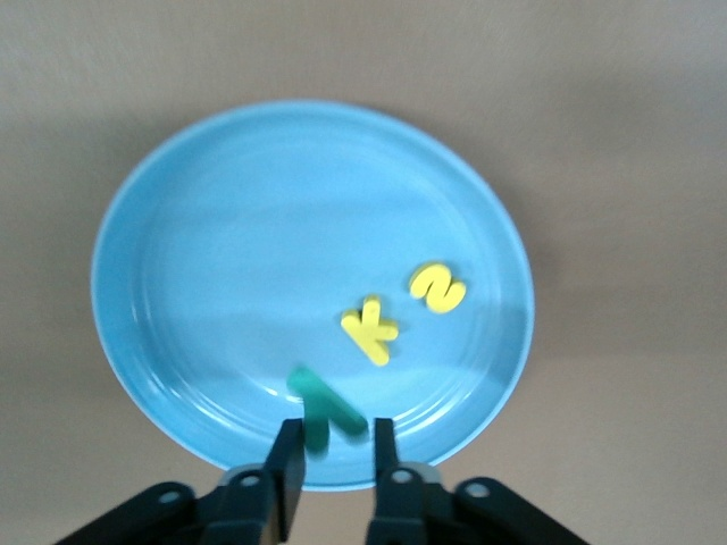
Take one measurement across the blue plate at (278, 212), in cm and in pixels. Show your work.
Physical size ~ 18.9 cm
Opposite edges: (92, 289), (530, 277)
Size in the image = sqrt((530 - 92)**2 + (289 - 277)**2) = 438 px
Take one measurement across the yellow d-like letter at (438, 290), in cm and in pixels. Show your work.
Physical size ~ 2.6 cm
Opposite edges: (417, 269), (455, 307)
Size in the image = sqrt((455 - 417)**2 + (307 - 269)**2) = 54 px
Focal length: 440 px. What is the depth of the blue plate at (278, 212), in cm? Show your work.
Distance = focal length * physical size / size in the image = 440 * 18.9 / 438 = 19.0 cm
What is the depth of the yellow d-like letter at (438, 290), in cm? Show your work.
Distance = focal length * physical size / size in the image = 440 * 2.6 / 54 = 21.2 cm
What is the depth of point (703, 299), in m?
0.215
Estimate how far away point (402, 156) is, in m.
0.179
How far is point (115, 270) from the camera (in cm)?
19.1
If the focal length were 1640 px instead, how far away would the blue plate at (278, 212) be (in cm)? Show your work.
Distance = focal length * physical size / size in the image = 1640 * 18.9 / 438 = 70.8 cm
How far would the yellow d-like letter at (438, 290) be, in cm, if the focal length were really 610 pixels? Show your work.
Distance = focal length * physical size / size in the image = 610 * 2.6 / 54 = 29.4 cm
